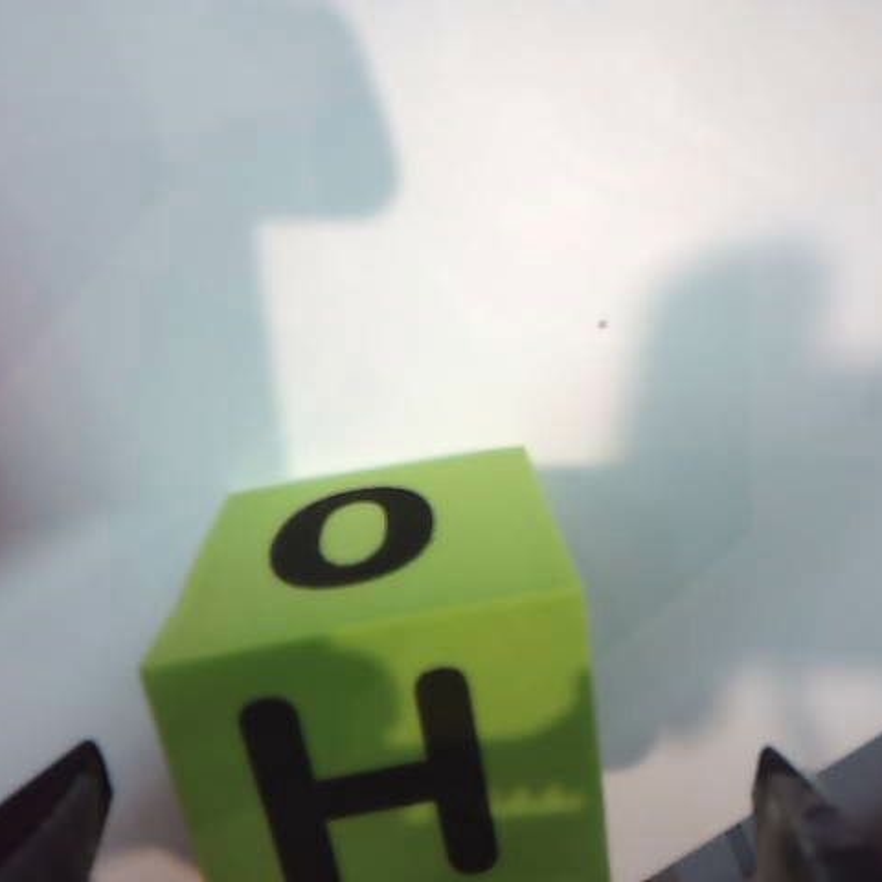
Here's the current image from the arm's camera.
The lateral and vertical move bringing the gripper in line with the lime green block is 1 centimetre to the left and 1 centimetre up.
